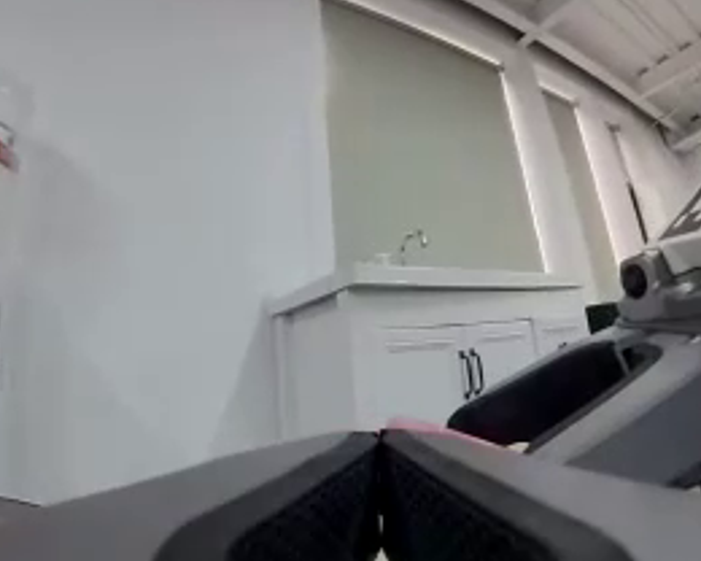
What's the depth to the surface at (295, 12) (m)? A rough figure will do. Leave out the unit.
1.7
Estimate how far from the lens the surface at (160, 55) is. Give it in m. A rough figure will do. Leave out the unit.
1.3
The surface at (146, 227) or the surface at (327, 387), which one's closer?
surface at (327, 387)
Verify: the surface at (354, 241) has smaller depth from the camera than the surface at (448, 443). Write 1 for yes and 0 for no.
0
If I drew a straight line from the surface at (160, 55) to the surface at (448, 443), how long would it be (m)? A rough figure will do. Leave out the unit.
1.7
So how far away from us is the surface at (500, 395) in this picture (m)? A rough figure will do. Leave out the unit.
0.2
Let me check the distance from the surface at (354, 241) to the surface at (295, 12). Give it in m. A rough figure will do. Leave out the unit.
1.2
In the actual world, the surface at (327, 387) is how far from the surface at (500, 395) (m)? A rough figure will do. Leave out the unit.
0.9
